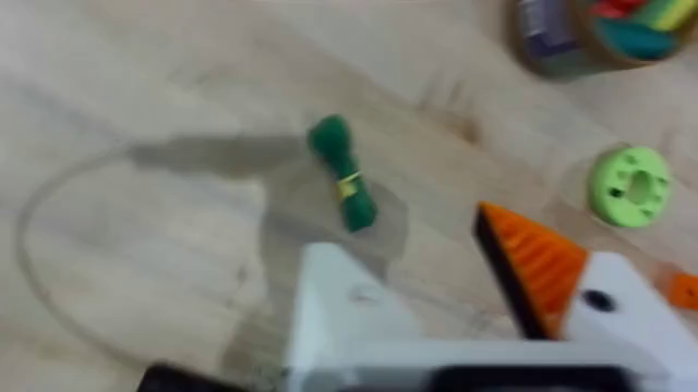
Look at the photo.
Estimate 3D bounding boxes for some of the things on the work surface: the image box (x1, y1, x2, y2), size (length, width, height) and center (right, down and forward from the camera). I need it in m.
1. green thread bundle: [309, 114, 377, 232]; [0.099, 0.035, 0.022]; [-0.005, -0.019, 0.349] m

